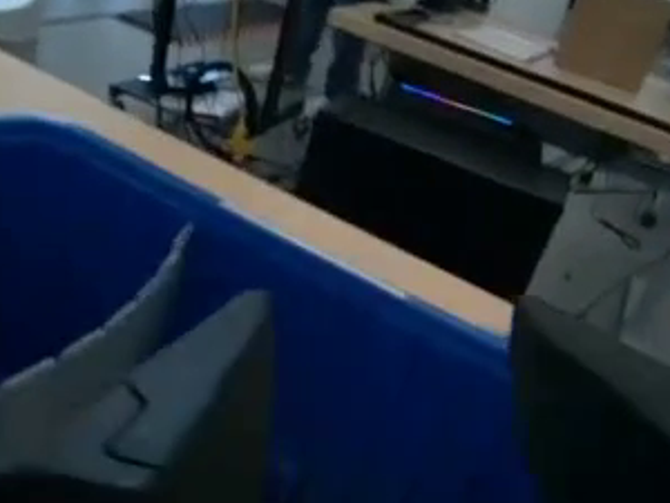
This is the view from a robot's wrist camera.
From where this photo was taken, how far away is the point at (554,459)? around 3.7 in
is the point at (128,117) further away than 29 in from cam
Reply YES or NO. YES
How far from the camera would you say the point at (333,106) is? around 67.1 in
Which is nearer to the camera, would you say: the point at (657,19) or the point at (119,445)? the point at (119,445)
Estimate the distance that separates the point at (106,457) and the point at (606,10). around 85.7 in
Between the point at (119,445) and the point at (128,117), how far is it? around 39.1 in
